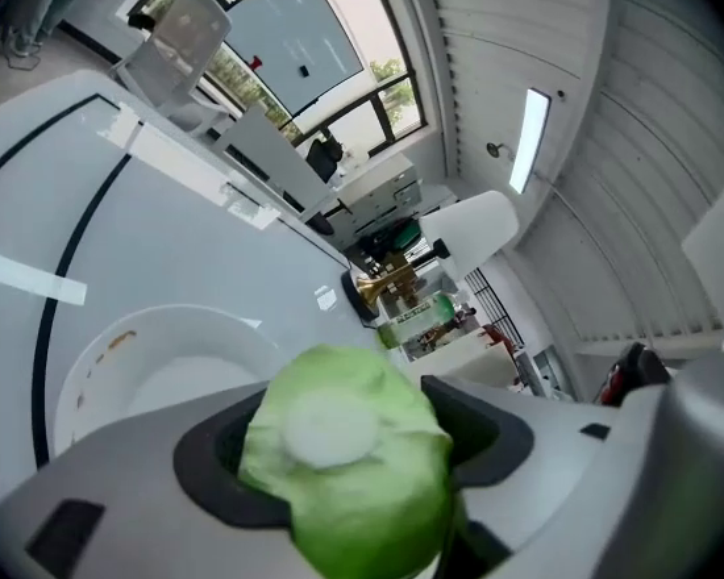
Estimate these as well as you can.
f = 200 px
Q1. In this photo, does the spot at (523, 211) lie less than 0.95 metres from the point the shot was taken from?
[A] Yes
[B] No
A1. [B] No

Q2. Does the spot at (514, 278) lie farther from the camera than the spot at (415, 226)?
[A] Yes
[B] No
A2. [A] Yes

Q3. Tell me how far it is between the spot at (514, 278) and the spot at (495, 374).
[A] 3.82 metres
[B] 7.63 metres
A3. [B] 7.63 metres

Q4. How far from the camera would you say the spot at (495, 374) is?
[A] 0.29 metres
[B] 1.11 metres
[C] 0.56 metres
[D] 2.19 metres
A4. [A] 0.29 metres

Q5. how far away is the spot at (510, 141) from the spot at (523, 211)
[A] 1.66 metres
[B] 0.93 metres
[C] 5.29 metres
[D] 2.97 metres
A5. [B] 0.93 metres

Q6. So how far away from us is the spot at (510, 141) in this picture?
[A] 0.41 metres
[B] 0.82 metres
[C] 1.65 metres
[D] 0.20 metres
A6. [C] 1.65 metres

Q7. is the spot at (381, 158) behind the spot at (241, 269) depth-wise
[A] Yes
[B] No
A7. [A] Yes

